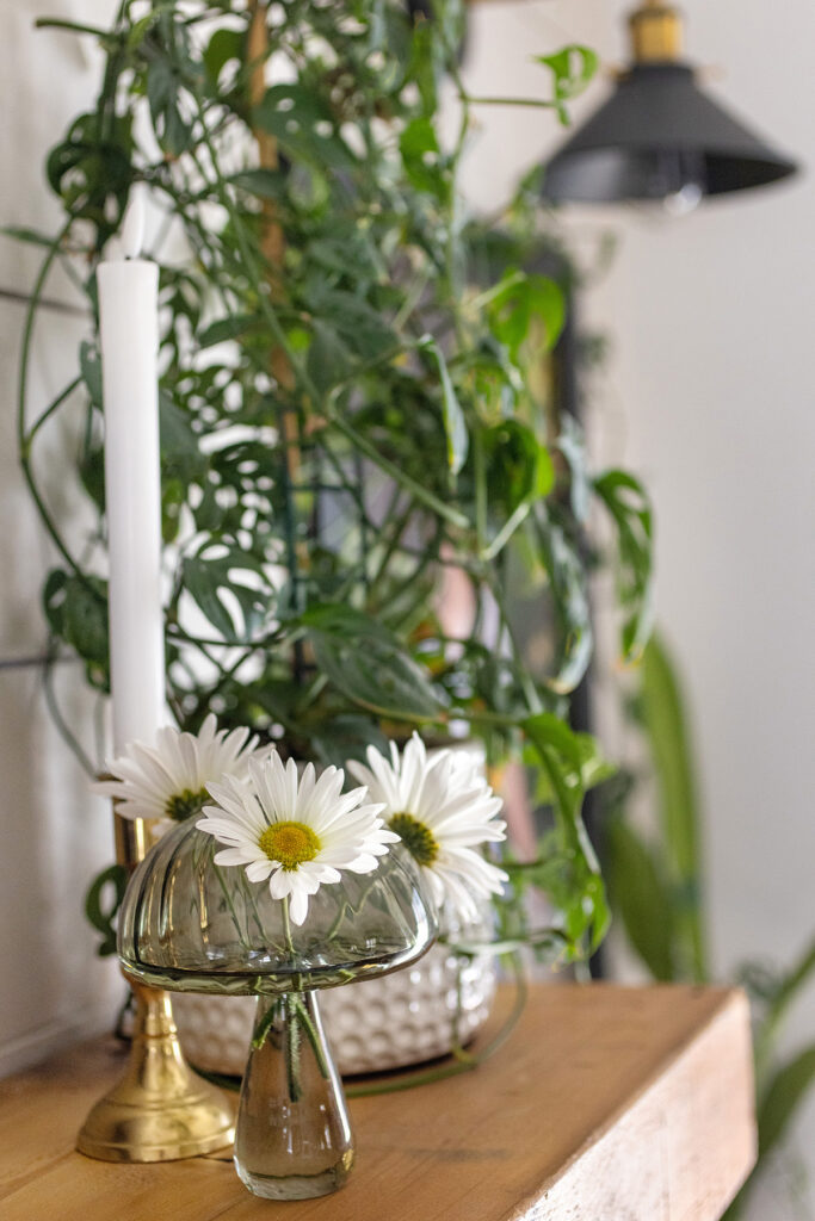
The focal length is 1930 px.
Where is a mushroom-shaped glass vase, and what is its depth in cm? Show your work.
Pixel: (284, 977)
Edge pixels: (196, 826), (332, 1189)
Apparent size = √((332 - 196)² + (1189 - 826)²) = 388 px
True size ≈ 14.3 cm
Depth = focal length × true size / apparent size = 1930 × 14.3 / 388 = 71.1 cm
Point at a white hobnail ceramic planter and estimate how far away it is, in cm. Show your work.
Pixel: (358, 1016)
Edge pixels: (183, 1040), (493, 997)
Apparent size = √((493 - 183)² + (1040 - 997)²) = 313 px
True size ≈ 13.7 cm
Depth = focal length × true size / apparent size = 1930 × 13.7 / 313 = 84.5 cm
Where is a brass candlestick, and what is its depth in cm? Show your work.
Pixel: (155, 1073)
Edge pixels: (131, 819), (162, 1159)
Apparent size = √((162 - 131)² + (1159 - 819)²) = 341 px
True size ≈ 13.8 cm
Depth = focal length × true size / apparent size = 1930 × 13.8 / 341 = 78.1 cm
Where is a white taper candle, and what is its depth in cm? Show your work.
Pixel: (131, 485)
Edge pixels: (131, 206), (141, 739)
Apparent size = √((141 - 131)² + (739 - 206)²) = 533 px
True size ≈ 22.0 cm
Depth = focal length × true size / apparent size = 1930 × 22.0 / 533 = 79.7 cm
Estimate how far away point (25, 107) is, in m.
0.92
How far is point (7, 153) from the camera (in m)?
0.91
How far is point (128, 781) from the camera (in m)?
0.77
